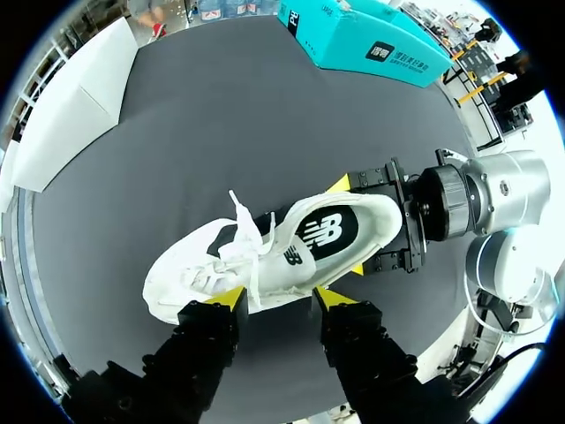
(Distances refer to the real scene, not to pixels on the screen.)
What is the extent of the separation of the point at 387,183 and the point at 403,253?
0.087m

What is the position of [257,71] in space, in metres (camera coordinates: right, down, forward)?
(-0.043, -0.259, 0.260)

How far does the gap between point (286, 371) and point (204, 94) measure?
0.469 meters

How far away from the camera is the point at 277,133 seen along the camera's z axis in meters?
0.253

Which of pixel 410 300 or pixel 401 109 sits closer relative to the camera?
pixel 410 300

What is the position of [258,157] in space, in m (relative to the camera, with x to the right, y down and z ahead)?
(-0.031, -0.080, 0.246)

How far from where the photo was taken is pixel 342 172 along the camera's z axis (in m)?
0.263

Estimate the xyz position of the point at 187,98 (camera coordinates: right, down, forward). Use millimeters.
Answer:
(-156, -197, 238)

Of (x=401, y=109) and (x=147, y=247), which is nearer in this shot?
(x=147, y=247)

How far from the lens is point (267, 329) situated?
0.226 metres

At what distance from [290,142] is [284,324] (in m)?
0.259

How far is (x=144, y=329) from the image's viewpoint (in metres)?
0.196

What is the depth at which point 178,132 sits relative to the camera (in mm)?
232

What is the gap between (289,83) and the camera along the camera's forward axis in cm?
26.5

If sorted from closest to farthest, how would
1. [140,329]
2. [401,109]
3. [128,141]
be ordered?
[140,329] → [128,141] → [401,109]

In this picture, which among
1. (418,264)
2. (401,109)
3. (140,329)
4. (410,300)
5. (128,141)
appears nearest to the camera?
(418,264)

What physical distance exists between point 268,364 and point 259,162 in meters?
0.302

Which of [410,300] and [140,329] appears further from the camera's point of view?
[410,300]

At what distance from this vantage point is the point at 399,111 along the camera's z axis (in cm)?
30.2

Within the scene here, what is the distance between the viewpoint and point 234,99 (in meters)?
0.249

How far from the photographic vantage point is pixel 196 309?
7.7cm

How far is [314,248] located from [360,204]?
0.072 m

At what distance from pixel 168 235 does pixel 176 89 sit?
254 millimetres
